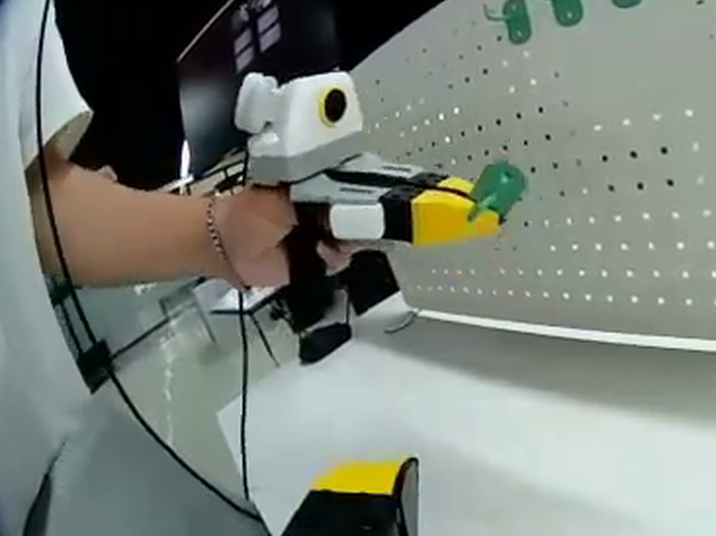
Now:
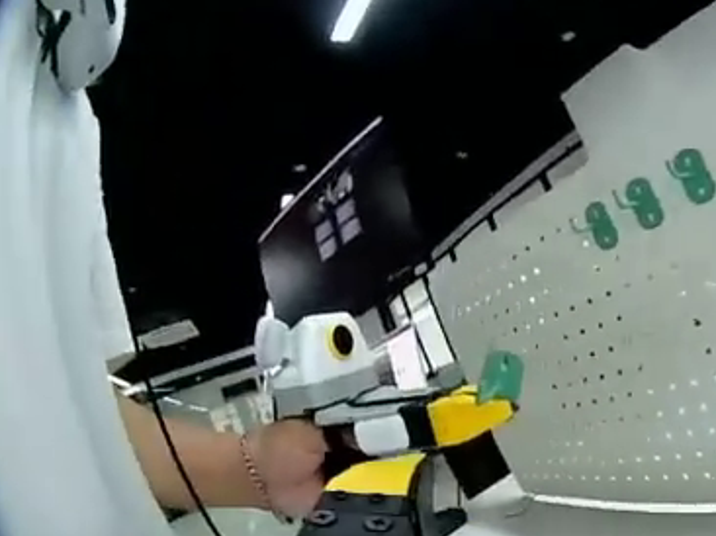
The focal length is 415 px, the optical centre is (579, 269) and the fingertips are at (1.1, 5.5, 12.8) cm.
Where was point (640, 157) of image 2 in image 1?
out of view
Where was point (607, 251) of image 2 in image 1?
[518, 46]
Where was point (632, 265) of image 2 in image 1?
[542, 67]
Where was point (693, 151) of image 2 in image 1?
out of view
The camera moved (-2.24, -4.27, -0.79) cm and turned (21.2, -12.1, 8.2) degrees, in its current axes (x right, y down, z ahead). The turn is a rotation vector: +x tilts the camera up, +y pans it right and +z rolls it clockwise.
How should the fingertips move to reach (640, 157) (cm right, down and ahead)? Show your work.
Match in image 1: out of view, so can't triangulate
Depth by eye ≈ 33.9 cm
Right of the camera ≈ 5.1 cm
Down from the camera ≈ -9.4 cm
From the fingertips = (right, down, depth) - fingertips = (5.1, -9.4, 33.9) - (1.1, 5.5, 12.8) = (4.0, -14.9, 21.1) cm
Between the fingers? no
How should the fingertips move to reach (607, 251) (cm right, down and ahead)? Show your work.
Match in image 1: (518, 46)
Lens distortion: too large to triangulate
Depth by eye ≈ 38.3 cm
Right of the camera = (x - centre x) × depth / focal length = (607 - 579) × 38.3 / 415 = 2.6 cm
Down from the camera = (y - centre y) × depth / focal length = (251 - 269) × 38.3 / 415 = -1.7 cm
From the fingertips = (right, down, depth) - fingertips = (2.6, -1.7, 38.3) - (1.1, 5.5, 12.8) = (1.5, -7.2, 25.5) cm
Between the fingers? no
